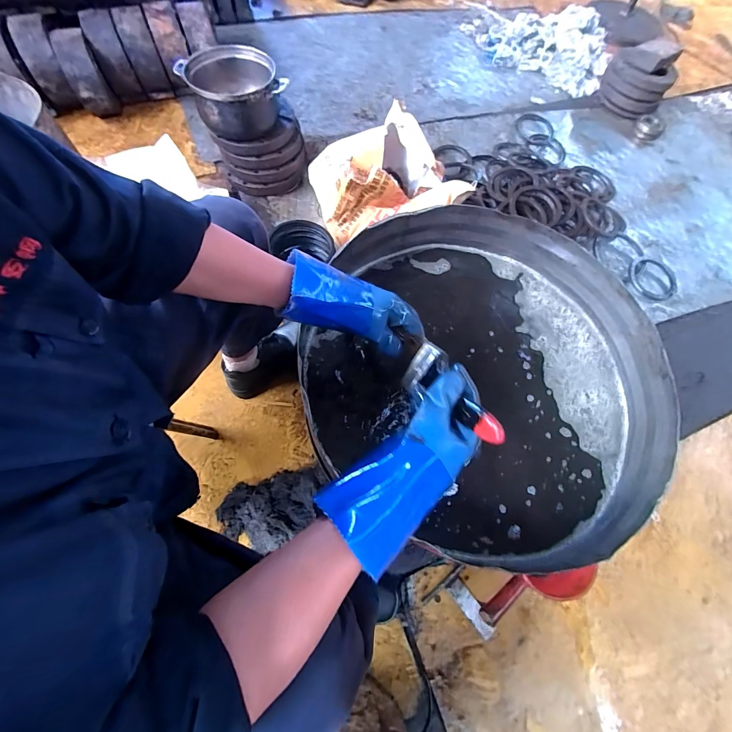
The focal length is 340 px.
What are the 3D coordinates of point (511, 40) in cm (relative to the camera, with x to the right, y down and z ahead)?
(54.4, -121.9, 127.8)

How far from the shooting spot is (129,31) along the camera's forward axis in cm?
94.3

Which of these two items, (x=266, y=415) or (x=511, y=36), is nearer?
(x=266, y=415)

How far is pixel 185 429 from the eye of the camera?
0.65 meters

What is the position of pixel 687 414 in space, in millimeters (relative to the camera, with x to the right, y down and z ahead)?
(812, 122, 861)

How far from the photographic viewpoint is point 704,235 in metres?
1.04

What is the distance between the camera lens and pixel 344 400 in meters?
0.54

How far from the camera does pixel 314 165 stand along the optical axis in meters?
0.95

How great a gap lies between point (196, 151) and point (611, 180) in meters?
1.32

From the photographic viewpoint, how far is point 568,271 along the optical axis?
596 mm

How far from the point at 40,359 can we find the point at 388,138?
2.905 ft

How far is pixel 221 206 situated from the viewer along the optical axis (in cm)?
44.7

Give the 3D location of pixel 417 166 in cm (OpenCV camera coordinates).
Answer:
(13.4, -51.5, 88.0)

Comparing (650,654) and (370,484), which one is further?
(650,654)

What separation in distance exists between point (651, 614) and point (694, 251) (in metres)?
1.00

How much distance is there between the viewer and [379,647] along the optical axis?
0.64 metres

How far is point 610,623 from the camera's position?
27.51 inches

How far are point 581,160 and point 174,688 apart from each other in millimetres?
1558

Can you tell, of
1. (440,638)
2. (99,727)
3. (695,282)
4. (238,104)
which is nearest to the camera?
(99,727)

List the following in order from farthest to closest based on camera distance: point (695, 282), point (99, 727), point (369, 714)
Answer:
point (695, 282) > point (369, 714) > point (99, 727)

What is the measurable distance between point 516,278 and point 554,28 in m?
1.32

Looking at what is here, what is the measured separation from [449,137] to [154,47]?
891 mm
